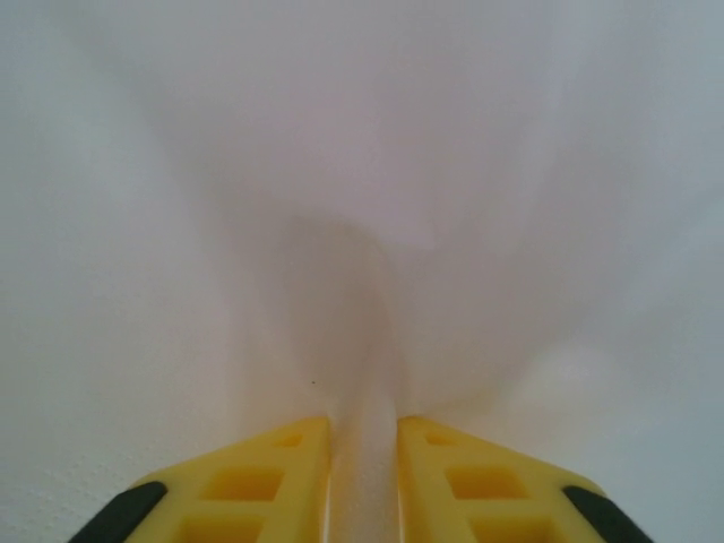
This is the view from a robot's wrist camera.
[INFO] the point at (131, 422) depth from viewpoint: 8.9 centimetres
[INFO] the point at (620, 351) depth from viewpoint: 8.2 centimetres
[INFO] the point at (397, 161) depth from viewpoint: 7.7 centimetres
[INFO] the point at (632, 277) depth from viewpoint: 7.9 centimetres
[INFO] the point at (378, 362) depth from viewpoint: 8.5 centimetres
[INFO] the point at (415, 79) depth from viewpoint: 7.4 centimetres
